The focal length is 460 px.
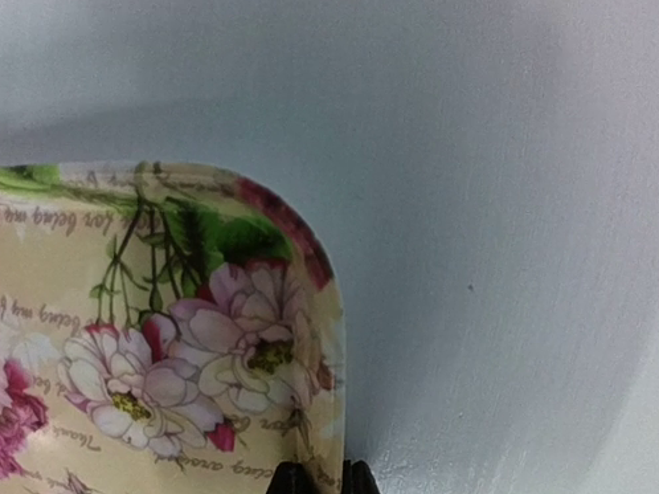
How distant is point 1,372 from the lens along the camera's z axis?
0.296 ft

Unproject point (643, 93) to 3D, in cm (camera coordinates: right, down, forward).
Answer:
(5.8, -2.9, 6.8)

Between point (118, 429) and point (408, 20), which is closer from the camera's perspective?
point (408, 20)

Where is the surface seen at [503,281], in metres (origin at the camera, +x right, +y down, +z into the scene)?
(0.032, 0.006, 0.080)

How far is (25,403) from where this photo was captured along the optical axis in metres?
0.09

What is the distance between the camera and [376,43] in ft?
0.24

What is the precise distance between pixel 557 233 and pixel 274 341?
2.22 inches

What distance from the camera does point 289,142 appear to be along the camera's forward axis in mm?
78

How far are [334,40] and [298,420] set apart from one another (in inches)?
2.85

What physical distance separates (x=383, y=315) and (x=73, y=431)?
79 mm

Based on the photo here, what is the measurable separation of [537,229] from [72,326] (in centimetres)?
9.5

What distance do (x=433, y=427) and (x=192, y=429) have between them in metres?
0.05

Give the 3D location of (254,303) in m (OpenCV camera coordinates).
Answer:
(-0.014, 0.010, 0.083)

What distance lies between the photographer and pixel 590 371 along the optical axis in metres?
0.08

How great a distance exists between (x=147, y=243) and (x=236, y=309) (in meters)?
0.02

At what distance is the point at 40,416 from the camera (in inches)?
3.64

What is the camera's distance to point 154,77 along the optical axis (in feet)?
0.26

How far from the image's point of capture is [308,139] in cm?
7.8

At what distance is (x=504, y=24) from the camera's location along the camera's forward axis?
68mm
